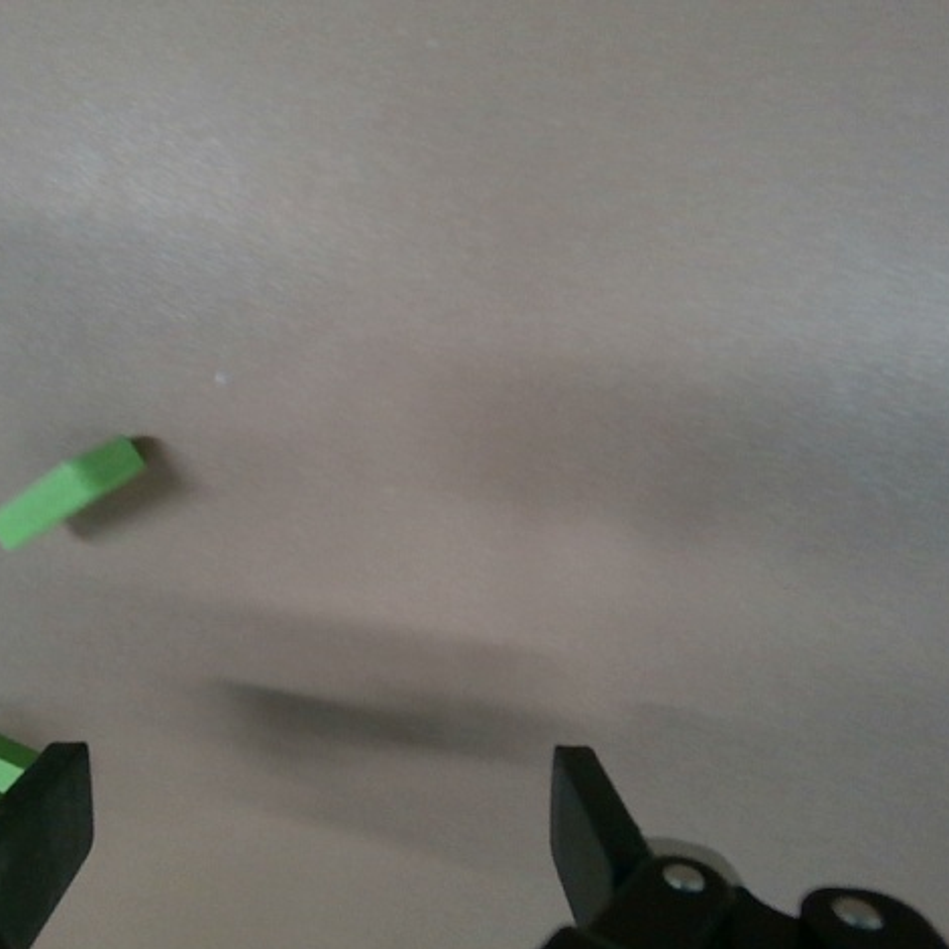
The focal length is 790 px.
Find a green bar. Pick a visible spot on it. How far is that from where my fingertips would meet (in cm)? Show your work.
Where the fingertips would meet: at (320, 788), depth ~ 16.4 cm
Green bar: at (65, 495), depth ~ 16.3 cm
Forward = object depth - fingertip depth = 16.3 - 16.4 = -0.1 cm
Right of the fingertips ~ -5.3 cm
Down from the fingertips ~ -6.2 cm
Total distance = sqrt(forward**2 + right**2 + down**2) = sqrt((-0.1)**2 + (-5.3)**2 + (-6.2)**2) = 8.2 cm
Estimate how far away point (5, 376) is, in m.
0.178
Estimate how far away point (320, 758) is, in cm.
18.6
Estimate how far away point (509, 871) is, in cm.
18.5
